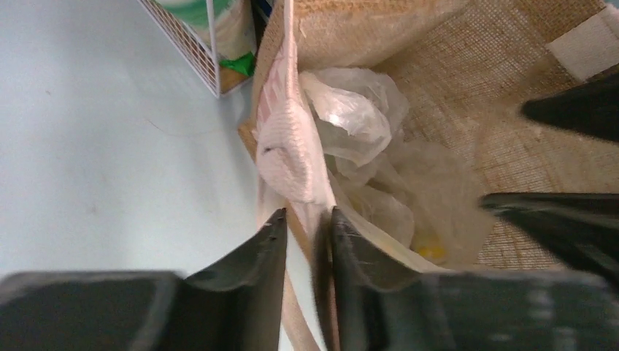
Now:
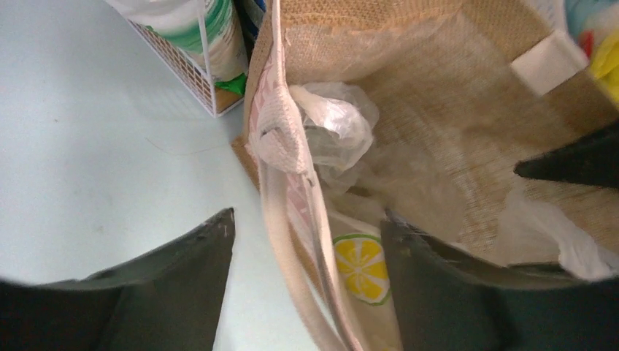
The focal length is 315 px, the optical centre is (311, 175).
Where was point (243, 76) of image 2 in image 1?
[250, 55]
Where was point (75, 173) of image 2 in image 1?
[69, 151]
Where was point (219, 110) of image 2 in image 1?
[223, 91]
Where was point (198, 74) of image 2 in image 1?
[203, 51]
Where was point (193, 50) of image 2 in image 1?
[197, 24]
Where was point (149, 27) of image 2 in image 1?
out of view
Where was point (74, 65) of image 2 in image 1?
[69, 33]
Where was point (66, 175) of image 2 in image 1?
[59, 152]
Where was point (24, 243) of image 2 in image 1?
[15, 221]
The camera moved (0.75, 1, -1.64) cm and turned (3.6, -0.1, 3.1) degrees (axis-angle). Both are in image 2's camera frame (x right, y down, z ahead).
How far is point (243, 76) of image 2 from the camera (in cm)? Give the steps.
Same point in image 1: (250, 55)
Lens distortion: small
Without the rotation = (250, 55) rotated by (-3.6, 0.1, -3.1) degrees = (246, 81)
Disparity in y = 81 - 76 = 5 px, too small to triangulate
Depth by eye: about 37.1 cm
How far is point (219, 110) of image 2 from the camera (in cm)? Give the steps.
Same point in image 1: (223, 91)
Lens distortion: small
Without the rotation = (223, 91) rotated by (-3.6, 0.1, -3.1) degrees = (221, 117)
Disparity in y = 117 - 110 = 7 px, too small to triangulate
Depth by eye: about 37.0 cm
